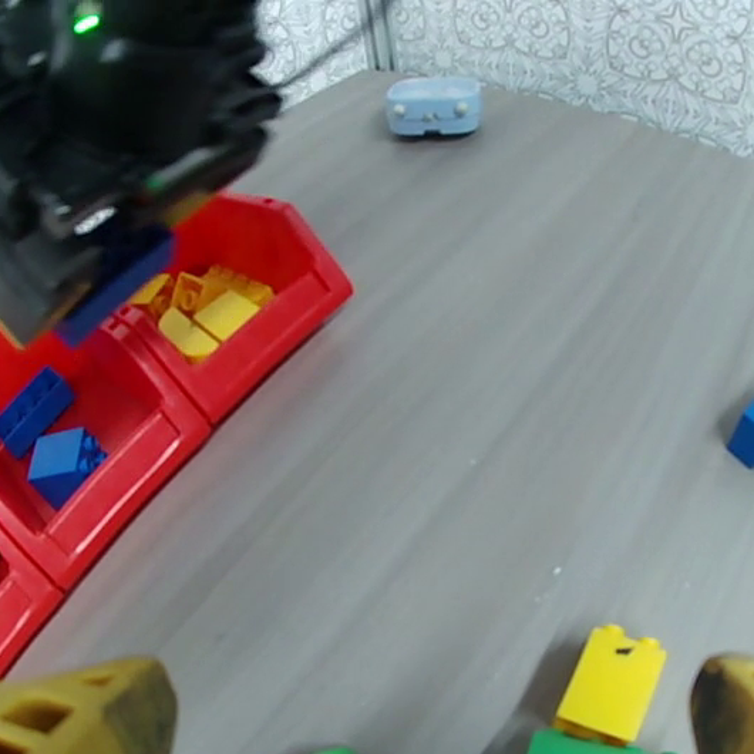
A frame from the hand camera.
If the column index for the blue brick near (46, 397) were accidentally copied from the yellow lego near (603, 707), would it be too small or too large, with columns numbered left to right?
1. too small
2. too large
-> 2. too large
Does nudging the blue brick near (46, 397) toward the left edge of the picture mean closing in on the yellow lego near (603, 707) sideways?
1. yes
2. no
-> 2. no
